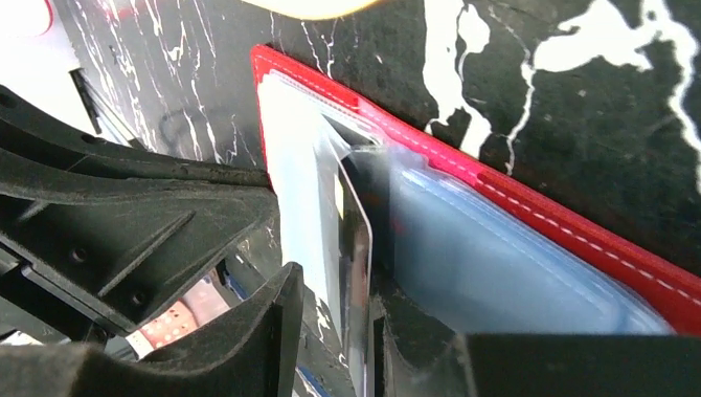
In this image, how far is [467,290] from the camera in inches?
4.35

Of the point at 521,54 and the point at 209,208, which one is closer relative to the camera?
the point at 521,54

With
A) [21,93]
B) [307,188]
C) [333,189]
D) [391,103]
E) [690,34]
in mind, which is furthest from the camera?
[21,93]

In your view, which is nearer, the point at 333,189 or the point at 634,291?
the point at 634,291

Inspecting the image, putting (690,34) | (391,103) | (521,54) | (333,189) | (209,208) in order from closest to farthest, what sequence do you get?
(690,34) < (521,54) < (391,103) < (333,189) < (209,208)

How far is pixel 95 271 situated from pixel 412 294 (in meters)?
0.13

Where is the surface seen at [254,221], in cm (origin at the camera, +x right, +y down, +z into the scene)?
(-4.1, 1.0, 19.3)

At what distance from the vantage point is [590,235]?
0.08 meters

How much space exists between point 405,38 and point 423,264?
5.7 cm

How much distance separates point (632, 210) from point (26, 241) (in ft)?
0.60

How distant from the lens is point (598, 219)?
84 millimetres

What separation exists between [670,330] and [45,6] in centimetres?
51.8

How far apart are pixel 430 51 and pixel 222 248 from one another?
0.13 m

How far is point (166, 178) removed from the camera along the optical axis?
0.18 m

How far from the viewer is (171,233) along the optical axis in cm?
18.2

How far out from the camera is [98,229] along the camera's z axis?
6.91 inches

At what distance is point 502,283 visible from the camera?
3.96 inches

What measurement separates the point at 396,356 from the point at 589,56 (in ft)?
0.19

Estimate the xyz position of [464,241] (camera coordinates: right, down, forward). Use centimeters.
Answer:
(2.7, 1.0, 10.6)

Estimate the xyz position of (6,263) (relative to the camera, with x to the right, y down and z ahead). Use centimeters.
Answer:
(-12.4, 2.3, 16.2)

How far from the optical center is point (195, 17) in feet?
0.67

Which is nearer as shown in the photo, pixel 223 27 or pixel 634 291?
pixel 634 291

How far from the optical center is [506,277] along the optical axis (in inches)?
3.89
